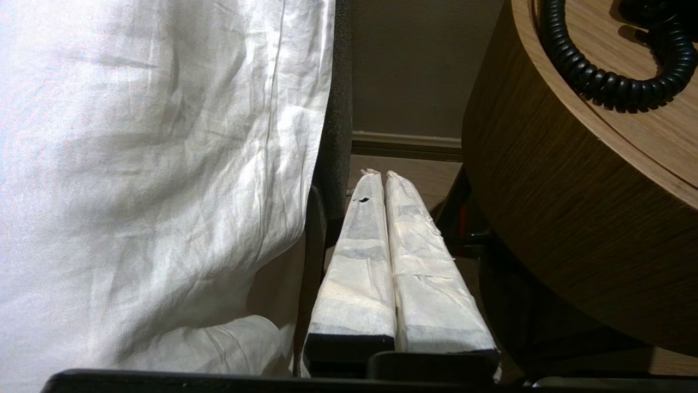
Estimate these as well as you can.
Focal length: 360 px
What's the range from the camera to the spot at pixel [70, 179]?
approximately 0.135 m
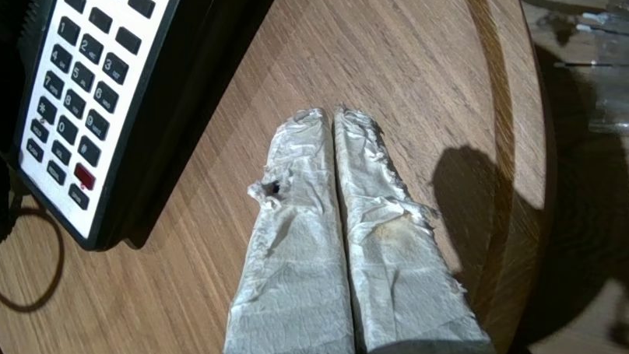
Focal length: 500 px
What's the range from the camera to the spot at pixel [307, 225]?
approximately 0.087 m
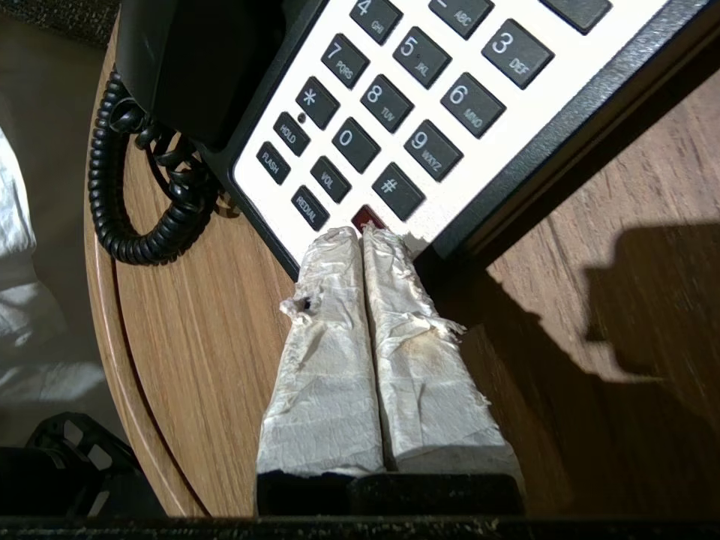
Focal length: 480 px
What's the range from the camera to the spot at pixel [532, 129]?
approximately 0.119 m
